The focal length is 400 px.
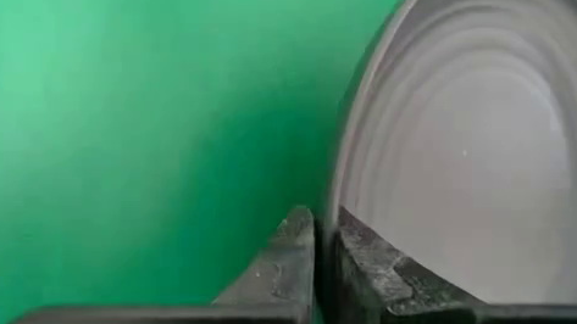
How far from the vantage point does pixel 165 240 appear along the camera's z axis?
11.9cm

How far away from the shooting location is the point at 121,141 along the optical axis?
0.117 m

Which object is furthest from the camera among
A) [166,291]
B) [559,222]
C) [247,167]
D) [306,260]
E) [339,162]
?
[559,222]

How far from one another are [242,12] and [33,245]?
10.7cm

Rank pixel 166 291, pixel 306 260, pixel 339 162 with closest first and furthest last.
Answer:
pixel 306 260 → pixel 339 162 → pixel 166 291

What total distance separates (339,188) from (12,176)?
8.3cm

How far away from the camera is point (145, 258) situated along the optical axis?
0.377 feet

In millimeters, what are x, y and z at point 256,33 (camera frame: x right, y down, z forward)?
(-13, -51, 154)

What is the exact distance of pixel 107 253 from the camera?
0.109m

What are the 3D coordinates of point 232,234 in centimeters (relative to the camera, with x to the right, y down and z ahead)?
(-1.9, 2.4, 13.3)

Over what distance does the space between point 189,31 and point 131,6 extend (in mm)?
20

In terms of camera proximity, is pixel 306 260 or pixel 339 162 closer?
pixel 306 260

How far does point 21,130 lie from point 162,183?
0.040 meters

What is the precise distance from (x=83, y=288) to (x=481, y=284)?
14.5 cm

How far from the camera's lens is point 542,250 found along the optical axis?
17.4 cm

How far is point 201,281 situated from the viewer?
0.124m

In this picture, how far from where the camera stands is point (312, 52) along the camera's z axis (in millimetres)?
170

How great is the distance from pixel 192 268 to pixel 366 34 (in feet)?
0.451

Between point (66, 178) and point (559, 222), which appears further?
point (559, 222)

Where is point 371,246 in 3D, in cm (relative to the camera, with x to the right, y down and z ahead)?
(1.6, 1.7, 7.8)

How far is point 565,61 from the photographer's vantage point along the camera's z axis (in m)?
0.163

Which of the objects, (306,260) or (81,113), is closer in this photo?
(306,260)

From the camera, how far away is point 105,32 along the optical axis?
120mm
